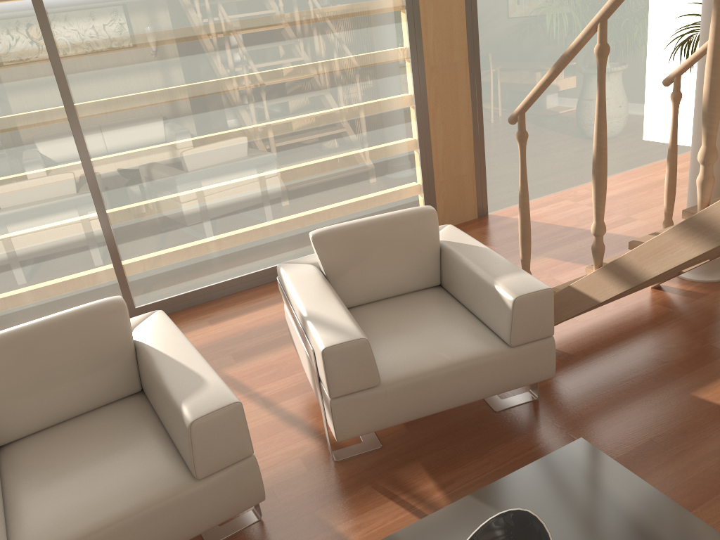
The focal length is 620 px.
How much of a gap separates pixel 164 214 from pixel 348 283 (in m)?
1.55

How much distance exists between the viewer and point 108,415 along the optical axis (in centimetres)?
219

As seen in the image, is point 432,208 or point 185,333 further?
point 185,333

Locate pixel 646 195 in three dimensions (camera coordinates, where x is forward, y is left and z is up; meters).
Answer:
(4.76, -2.19, 0.57)

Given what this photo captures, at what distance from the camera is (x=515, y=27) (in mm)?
4448

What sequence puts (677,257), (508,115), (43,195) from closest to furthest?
(677,257) → (43,195) → (508,115)

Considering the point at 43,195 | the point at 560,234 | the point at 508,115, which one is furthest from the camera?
the point at 508,115

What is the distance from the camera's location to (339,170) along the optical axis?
4.14 metres

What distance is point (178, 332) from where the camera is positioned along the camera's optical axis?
2.32m

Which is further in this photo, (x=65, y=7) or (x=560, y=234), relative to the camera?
(x=560, y=234)

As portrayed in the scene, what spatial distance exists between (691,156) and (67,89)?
3.29 metres

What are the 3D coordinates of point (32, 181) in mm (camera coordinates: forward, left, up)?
(3361, 1764, 479)

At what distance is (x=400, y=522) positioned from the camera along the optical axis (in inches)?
82.3

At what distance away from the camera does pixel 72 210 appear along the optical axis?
3492 millimetres

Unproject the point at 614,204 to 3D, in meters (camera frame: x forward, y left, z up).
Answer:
(4.67, -1.90, 0.49)

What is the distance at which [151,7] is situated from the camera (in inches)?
132

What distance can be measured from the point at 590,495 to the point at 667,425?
85 centimetres

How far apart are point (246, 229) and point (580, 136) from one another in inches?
112

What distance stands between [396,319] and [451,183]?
224 cm

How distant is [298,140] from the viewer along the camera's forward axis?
3949 millimetres

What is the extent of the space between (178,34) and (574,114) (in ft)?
10.1

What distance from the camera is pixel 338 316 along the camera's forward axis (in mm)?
2262

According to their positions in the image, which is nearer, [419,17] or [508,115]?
[419,17]
